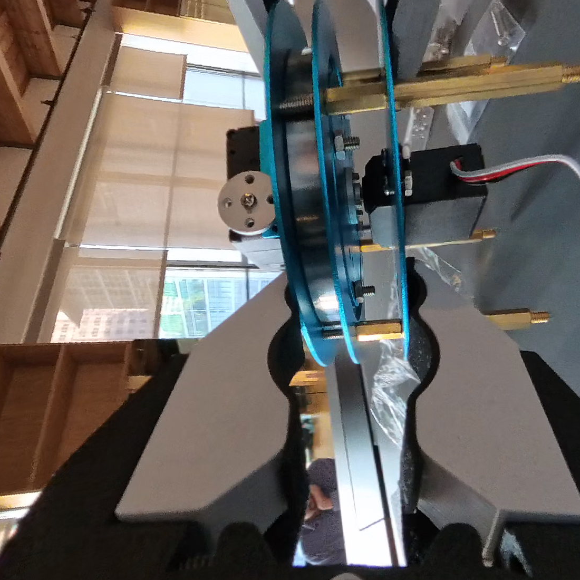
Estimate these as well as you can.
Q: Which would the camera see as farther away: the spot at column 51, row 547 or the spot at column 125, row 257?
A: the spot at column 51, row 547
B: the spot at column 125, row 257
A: B
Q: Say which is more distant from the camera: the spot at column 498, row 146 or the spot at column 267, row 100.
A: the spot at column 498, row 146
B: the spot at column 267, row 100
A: A
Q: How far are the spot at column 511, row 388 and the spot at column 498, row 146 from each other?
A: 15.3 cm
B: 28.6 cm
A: A
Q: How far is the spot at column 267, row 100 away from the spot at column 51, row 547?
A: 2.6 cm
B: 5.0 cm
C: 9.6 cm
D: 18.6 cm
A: C
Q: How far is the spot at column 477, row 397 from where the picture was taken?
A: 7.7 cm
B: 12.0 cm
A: A
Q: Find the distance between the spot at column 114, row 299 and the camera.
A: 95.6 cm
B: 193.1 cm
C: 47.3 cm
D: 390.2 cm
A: D
